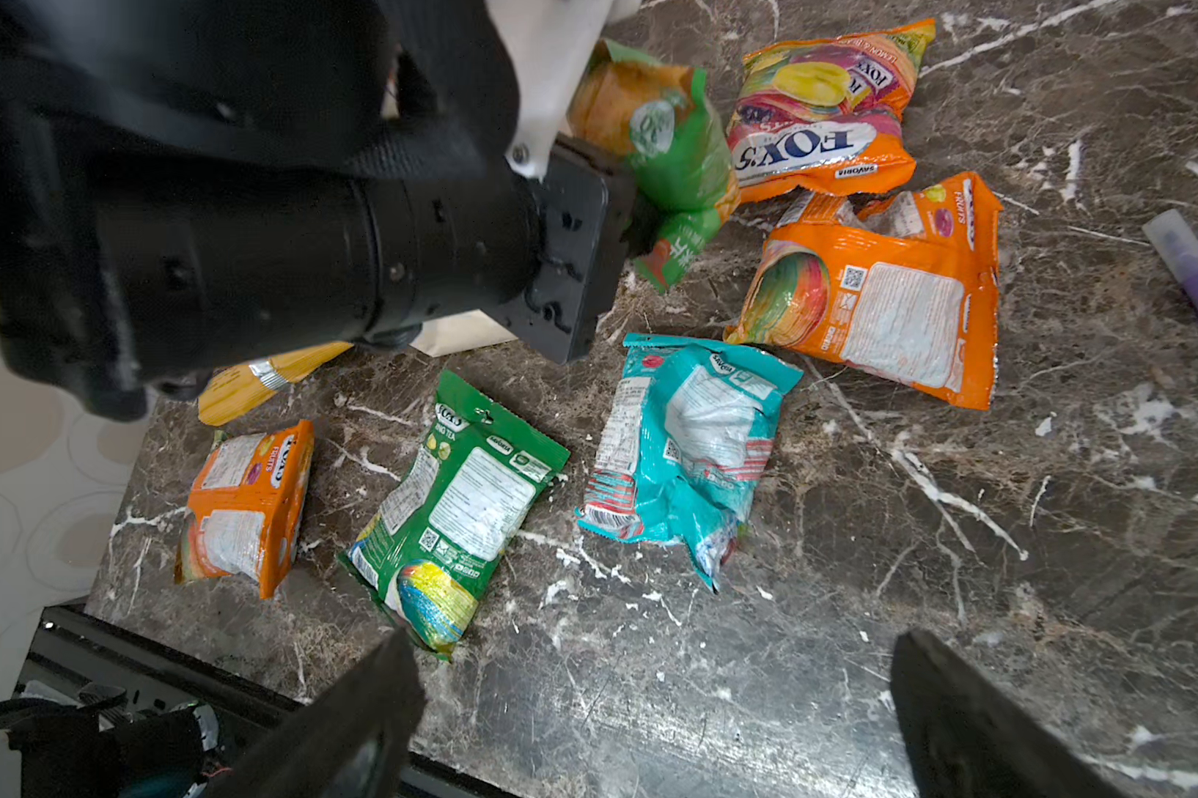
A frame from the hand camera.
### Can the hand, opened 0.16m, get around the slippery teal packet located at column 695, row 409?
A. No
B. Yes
B.

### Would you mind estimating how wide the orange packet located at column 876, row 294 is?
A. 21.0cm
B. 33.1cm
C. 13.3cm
C.

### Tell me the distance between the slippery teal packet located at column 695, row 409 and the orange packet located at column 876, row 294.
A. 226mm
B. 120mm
B.

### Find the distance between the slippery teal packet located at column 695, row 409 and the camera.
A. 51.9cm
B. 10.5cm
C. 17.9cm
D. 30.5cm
D.

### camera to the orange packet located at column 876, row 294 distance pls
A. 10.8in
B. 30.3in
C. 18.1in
A.

